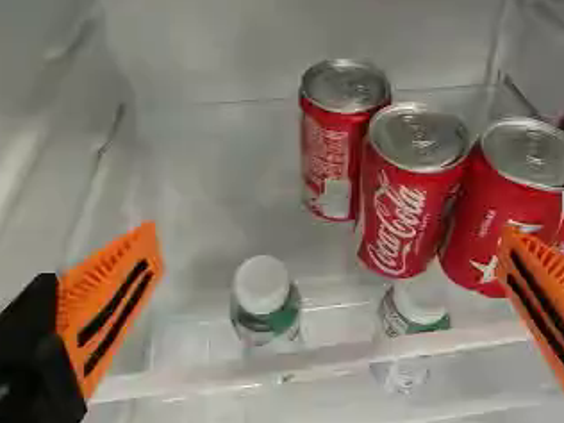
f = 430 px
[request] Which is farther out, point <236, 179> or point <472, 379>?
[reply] point <236, 179>
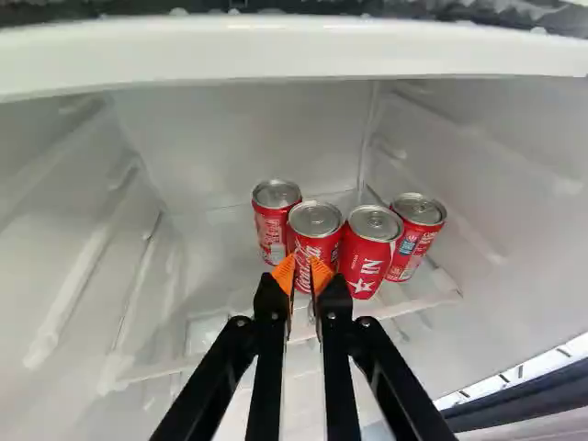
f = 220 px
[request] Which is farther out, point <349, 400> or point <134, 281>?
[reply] point <134, 281>
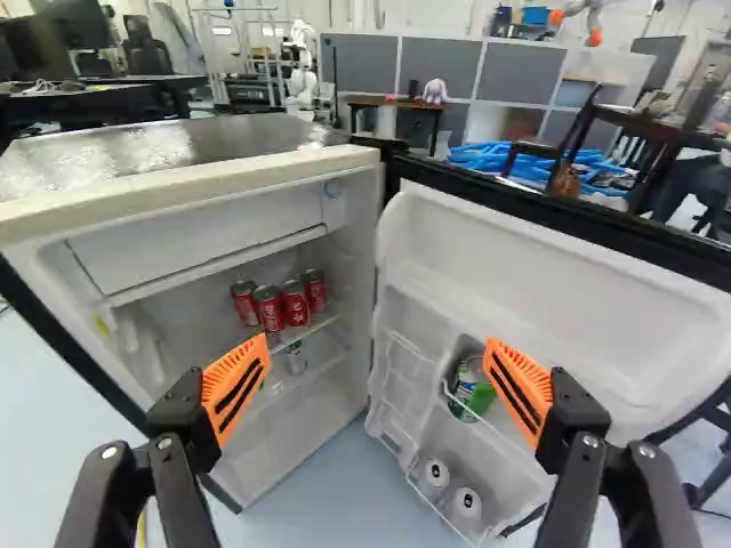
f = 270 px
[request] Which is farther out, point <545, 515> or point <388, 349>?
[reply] point <388, 349>
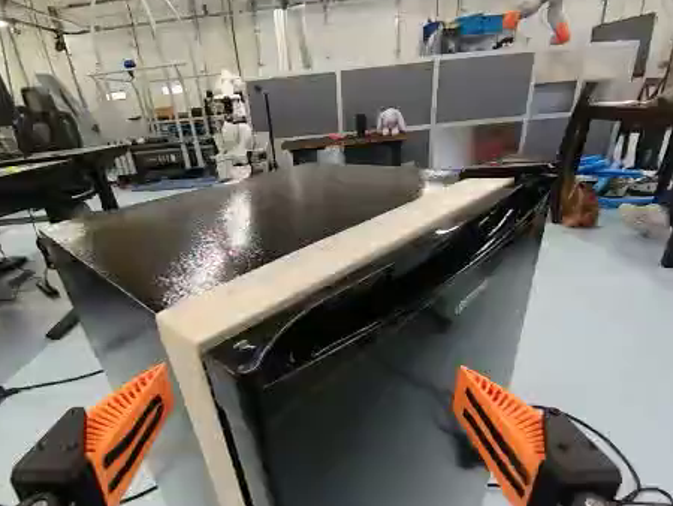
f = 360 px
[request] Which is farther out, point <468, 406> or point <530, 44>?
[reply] point <530, 44>
